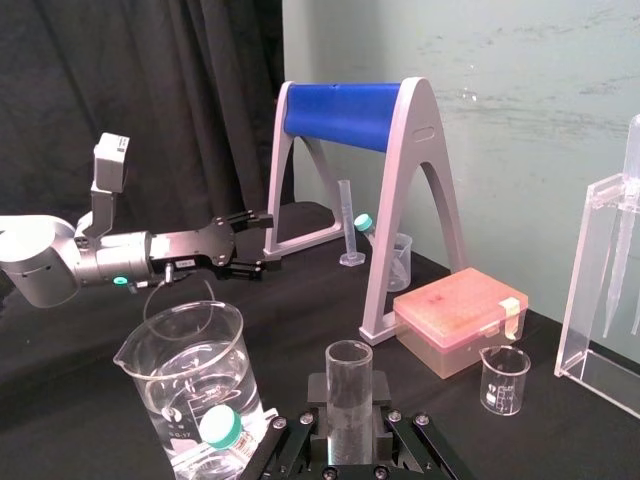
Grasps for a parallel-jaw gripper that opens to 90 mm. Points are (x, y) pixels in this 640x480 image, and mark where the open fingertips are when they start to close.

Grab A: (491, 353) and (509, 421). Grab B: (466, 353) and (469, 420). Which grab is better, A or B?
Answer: A

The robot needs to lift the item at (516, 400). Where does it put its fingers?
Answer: [[466, 376], [540, 392]]

